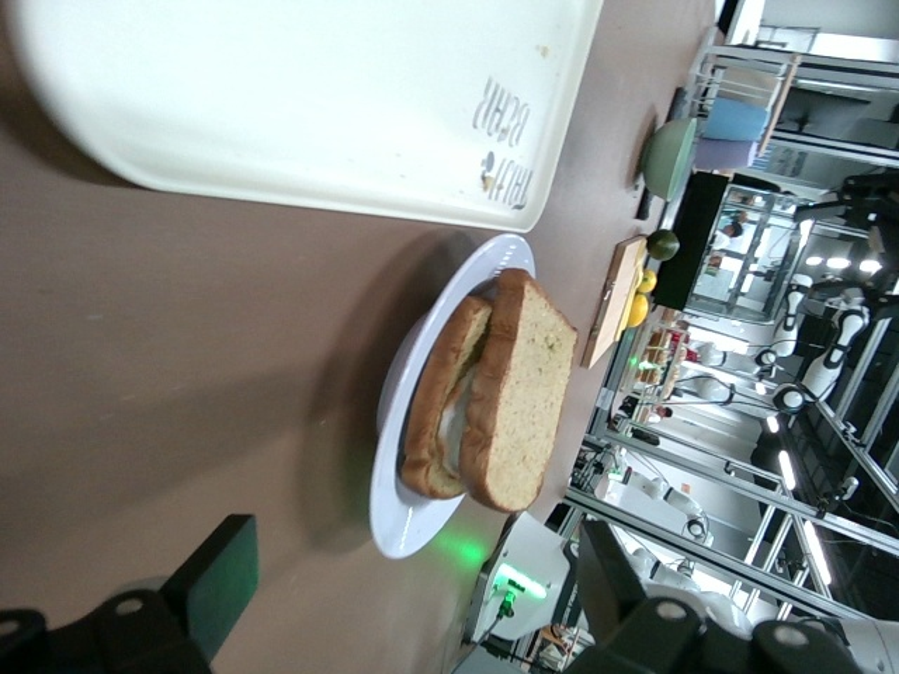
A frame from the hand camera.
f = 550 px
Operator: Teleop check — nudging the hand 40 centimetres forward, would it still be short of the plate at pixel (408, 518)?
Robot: No
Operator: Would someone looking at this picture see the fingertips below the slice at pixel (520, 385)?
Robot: Yes
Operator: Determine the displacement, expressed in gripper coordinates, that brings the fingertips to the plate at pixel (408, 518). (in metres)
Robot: 0.020 metres to the left, 0.067 metres down, 0.180 metres forward
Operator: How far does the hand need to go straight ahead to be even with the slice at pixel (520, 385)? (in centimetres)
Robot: ~18.2 centimetres
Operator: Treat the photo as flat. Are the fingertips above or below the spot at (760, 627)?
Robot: Above
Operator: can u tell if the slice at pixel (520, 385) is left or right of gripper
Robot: Right
